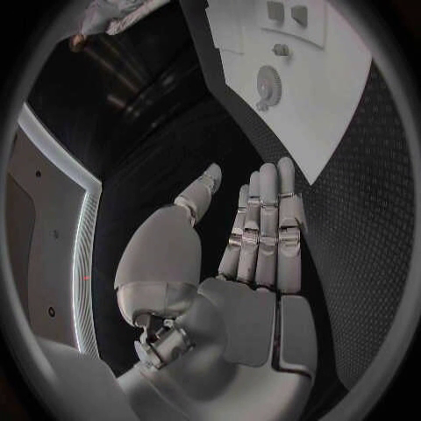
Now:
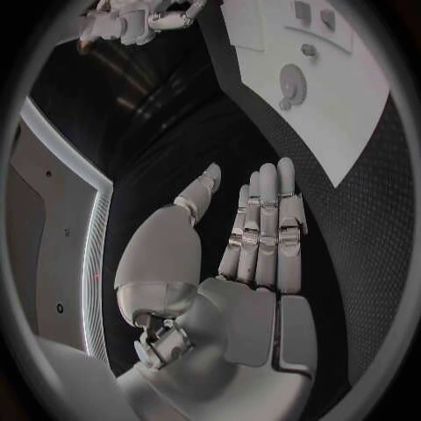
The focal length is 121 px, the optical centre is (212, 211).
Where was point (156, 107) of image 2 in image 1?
[146, 105]
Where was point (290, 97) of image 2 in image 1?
[267, 98]
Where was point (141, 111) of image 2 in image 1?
[131, 109]
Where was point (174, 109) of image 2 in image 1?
[163, 108]
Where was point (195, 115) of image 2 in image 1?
[184, 114]
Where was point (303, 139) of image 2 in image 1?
[280, 138]
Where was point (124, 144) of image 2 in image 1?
[113, 143]
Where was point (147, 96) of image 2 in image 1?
[138, 95]
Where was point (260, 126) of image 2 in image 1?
[243, 127]
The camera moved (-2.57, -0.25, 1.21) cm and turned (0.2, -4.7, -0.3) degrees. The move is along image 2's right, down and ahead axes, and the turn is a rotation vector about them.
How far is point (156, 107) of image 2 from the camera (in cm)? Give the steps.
In image 1: (146, 105)
Lens distortion: too large to triangulate
Estimated depth: about 127.9 cm
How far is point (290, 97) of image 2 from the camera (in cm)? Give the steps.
In image 1: (267, 98)
Lens distortion: too large to triangulate
Estimated depth: about 14.3 cm
